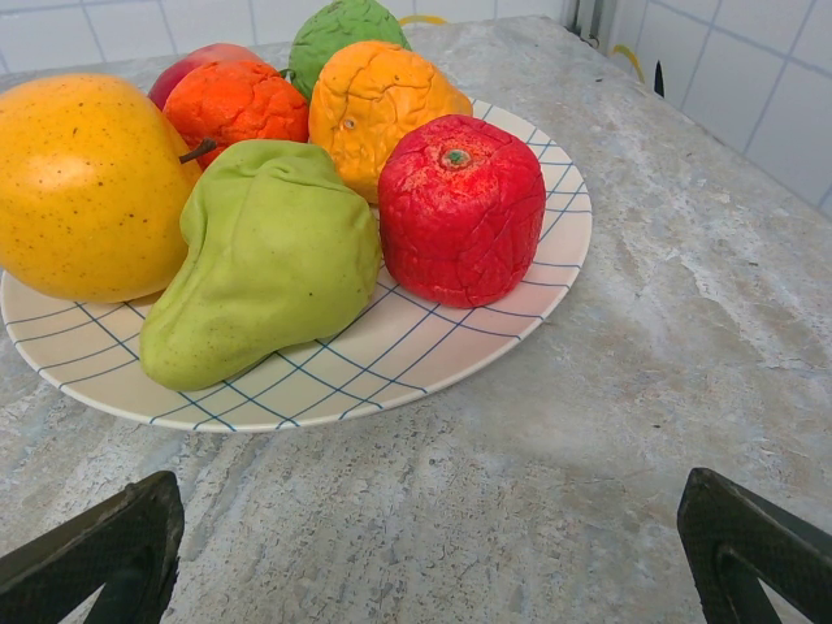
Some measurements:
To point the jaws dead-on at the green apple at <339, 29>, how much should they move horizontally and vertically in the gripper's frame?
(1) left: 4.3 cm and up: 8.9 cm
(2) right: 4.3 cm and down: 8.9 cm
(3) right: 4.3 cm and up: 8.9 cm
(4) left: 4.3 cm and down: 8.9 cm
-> (1)
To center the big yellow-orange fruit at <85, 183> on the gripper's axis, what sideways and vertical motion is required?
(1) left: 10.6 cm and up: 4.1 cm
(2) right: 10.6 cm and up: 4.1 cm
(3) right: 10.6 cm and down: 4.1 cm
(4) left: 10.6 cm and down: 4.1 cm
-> (1)
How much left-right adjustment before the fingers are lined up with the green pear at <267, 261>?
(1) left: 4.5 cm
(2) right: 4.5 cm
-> (1)
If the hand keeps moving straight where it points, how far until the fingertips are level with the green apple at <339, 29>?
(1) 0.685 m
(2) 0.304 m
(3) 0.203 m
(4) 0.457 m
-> (3)
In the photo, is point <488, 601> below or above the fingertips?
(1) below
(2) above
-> (1)
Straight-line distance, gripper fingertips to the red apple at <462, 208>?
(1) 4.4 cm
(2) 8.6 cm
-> (2)
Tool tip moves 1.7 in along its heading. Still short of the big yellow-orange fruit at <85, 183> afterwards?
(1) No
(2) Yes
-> (2)
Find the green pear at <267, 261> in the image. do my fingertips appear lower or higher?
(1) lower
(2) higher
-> (1)
